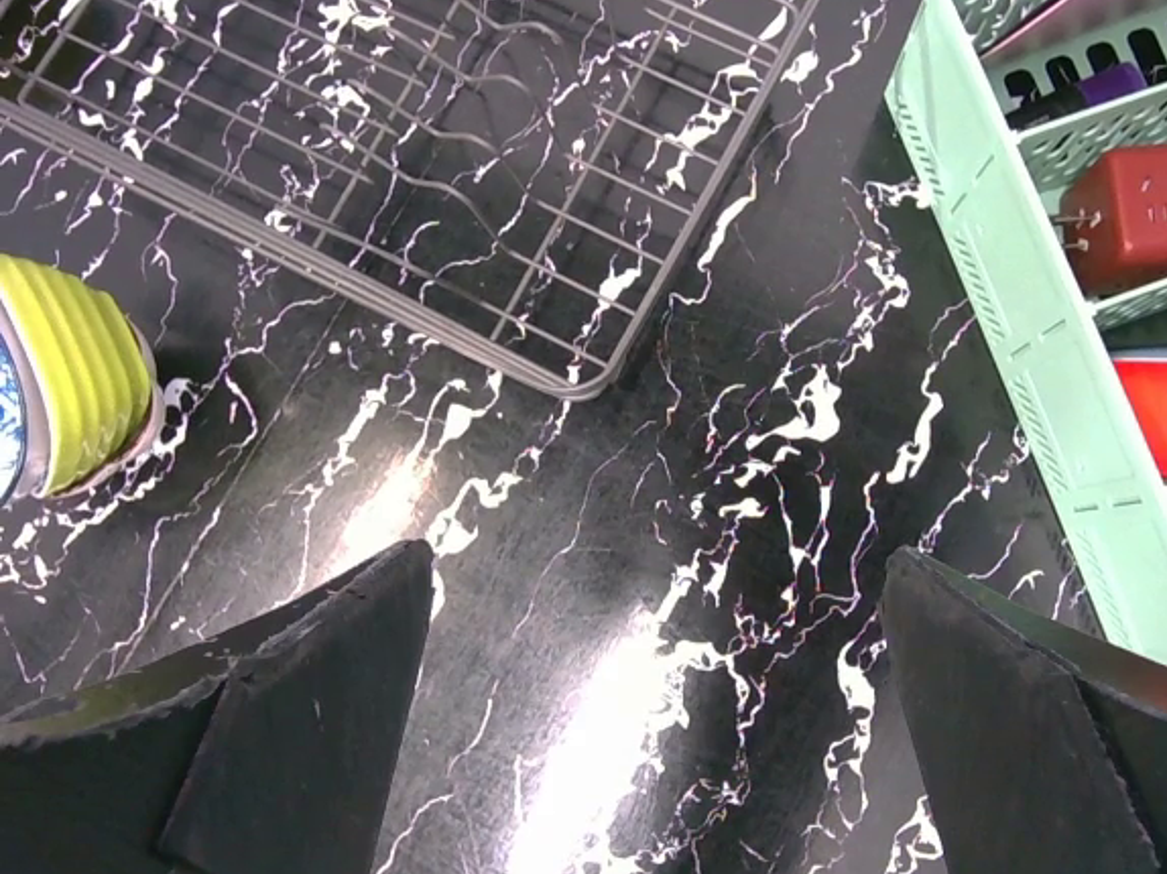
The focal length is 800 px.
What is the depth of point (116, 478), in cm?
42.6
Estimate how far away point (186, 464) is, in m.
0.425
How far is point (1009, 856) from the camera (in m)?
0.095
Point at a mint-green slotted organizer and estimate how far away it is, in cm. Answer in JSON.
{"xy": [997, 179], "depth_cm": 35.0}
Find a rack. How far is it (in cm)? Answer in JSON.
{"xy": [484, 153], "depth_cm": 44.0}
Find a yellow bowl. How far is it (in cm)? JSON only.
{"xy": [78, 342], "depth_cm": 34.3}
